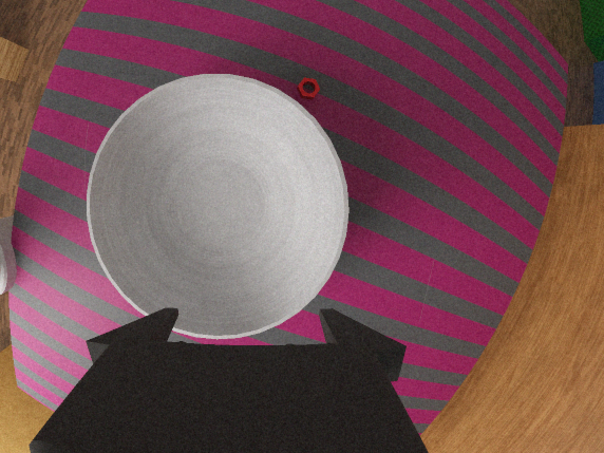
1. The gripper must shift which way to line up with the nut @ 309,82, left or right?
right
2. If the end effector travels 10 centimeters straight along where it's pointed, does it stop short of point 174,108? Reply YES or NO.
NO
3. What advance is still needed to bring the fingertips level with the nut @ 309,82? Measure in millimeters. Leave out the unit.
106
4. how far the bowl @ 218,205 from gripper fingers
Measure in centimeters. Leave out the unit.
11.8
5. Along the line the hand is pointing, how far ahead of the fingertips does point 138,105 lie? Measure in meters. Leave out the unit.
0.053
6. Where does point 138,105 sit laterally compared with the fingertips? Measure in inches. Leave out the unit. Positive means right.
-3.0
